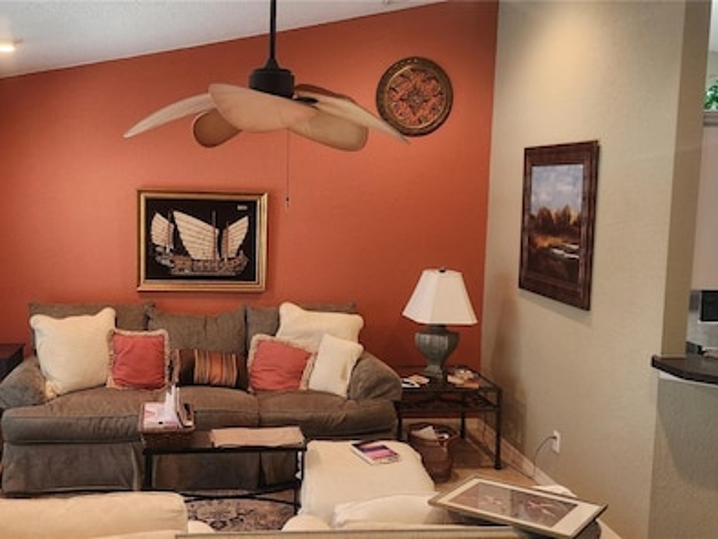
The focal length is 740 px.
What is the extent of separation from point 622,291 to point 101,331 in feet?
9.58

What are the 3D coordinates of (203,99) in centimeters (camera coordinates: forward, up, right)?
(203, 48, -43)

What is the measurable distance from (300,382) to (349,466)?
45.1 inches

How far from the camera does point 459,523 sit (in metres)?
2.05

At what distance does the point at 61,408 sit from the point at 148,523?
2225 mm

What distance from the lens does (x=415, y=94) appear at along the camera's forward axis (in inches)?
201

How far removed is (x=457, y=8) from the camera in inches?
201

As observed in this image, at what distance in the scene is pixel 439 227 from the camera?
5275 mm

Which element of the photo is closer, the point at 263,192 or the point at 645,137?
the point at 645,137

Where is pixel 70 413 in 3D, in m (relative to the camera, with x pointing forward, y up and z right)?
(3.81, -0.78, -1.55)

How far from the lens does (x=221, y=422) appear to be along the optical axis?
157 inches

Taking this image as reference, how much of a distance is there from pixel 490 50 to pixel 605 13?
4.66ft

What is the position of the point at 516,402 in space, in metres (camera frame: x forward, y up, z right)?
(4.83, -0.85, 0.99)

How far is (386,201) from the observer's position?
5.18m

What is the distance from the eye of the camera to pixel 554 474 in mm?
4348

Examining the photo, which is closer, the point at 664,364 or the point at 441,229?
the point at 664,364

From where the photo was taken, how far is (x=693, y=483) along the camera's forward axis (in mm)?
3349

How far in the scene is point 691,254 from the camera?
334cm

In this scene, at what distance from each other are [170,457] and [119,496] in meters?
2.09

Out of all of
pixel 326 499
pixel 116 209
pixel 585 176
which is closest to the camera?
pixel 326 499

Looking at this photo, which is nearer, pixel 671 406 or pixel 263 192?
pixel 671 406

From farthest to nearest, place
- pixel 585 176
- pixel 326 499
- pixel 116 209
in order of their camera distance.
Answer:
1. pixel 116 209
2. pixel 585 176
3. pixel 326 499

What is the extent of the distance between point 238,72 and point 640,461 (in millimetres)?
3304
